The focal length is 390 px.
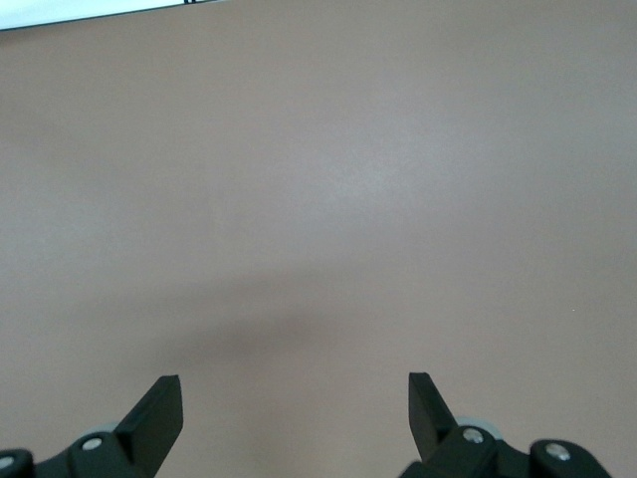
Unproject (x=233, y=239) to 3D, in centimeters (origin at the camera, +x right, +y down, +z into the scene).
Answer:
(-14.6, -0.2, 64.3)

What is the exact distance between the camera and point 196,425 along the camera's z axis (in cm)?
65.0

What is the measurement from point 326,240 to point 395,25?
14.48 inches

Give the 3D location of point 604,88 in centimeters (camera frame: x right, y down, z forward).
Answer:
(46.2, -24.9, 62.2)

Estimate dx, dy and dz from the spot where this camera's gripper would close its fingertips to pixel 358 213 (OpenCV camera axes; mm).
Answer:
(73, -104, 473)

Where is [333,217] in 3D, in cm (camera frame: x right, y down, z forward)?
(2.1, -3.8, 63.8)

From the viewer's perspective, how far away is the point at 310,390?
64.8cm

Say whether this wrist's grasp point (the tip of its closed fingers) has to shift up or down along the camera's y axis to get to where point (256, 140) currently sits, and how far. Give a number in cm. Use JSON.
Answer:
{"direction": "up", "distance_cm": 22.4}

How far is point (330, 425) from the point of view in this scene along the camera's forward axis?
64.8 cm

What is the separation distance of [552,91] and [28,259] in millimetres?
915

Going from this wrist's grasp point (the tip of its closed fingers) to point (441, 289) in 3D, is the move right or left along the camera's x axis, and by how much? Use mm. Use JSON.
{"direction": "right", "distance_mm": 211}

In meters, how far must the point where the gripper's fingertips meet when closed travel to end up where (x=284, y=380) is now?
0.518

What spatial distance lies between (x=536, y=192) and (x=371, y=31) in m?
0.379

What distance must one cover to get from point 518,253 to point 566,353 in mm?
188

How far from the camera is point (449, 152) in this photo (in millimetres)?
630

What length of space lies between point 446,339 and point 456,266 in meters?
0.123

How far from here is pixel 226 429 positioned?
64.9 centimetres

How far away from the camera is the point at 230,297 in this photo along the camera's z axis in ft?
2.118

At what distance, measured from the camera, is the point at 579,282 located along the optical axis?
63.6cm

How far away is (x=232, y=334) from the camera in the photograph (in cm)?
64.7

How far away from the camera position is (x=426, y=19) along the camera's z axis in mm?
621

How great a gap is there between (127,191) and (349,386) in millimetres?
496
